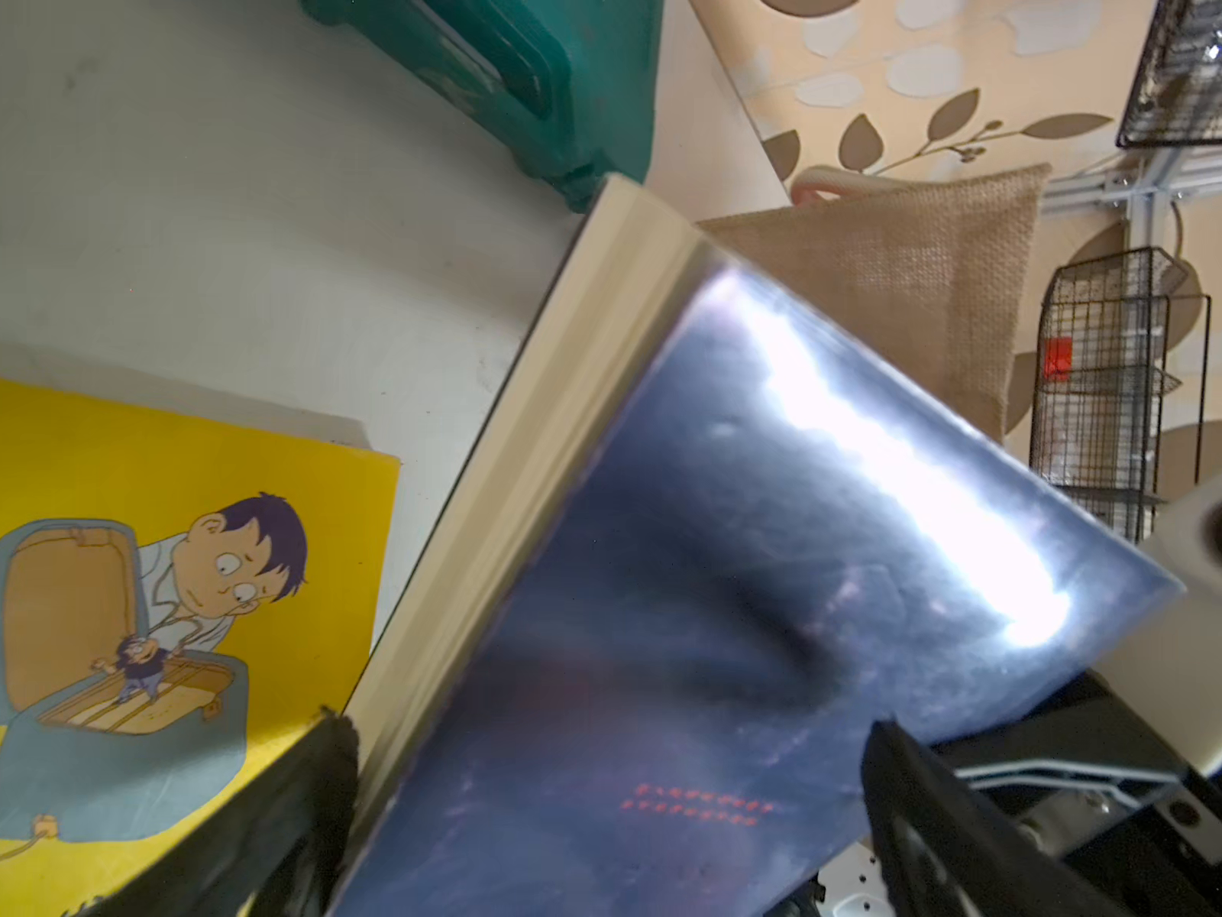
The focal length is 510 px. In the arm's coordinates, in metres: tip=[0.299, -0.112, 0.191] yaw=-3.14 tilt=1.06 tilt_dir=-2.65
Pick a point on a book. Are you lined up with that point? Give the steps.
Book: at (738, 558)
Going straight down, the gripper lands at: (230, 600)
Gap right in the picture ≈ 0.003 m
Gap up in the picture ≈ 0.035 m
Picture right, in the arm's axes = (cos(yaw), sin(yaw)) = (cos(-3.14), sin(-3.14)) = (-1.000, -0.002)
Picture up, in the arm's axes = (-sin(yaw), cos(yaw)) = (0.002, -1.000)
Move = gap right · picture right + gap up · picture up = 0.003 · (-1.000, -0.002) + 0.035 · (0.002, -1.000) = (-0.003, -0.035) m
Goal = tip + move = (0.299, -0.112) + (-0.003, -0.035) = (0.296, -0.147) m
Length of the move = √((-0.003)² + (-0.035)²) = 0.035 m
Lined up (within 0.02 m)? 0.035 ≥ 0.02, so no
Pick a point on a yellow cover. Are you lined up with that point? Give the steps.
Yellow cover: at (4, 460)
Going straight down, the gripper lands at: (230, 600)
Gap right in the picture ≈ -0.050 m
Gap up in the picture ≈ 0.049 m
Picture right, in the arm's axes = (cos(yaw), sin(yaw)) = (cos(-3.14), sin(-3.14)) = (-1.000, -0.002)
Picture up, in the arm's axes = (-sin(yaw), cos(yaw)) = (0.002, -1.000)
Move = gap right · picture right + gap up · picture up = -0.050 · (-1.000, -0.002) + 0.049 · (0.002, -1.000) = (0.050, -0.049) m
Goal = tip + move = (0.299, -0.112) + (0.050, -0.049) = (0.349, -0.161) m
Length of the move = √(0.050² + (-0.049)²) = 0.070 m
Lined up (within 0.02 m)? 0.070 ≥ 0.02, so no
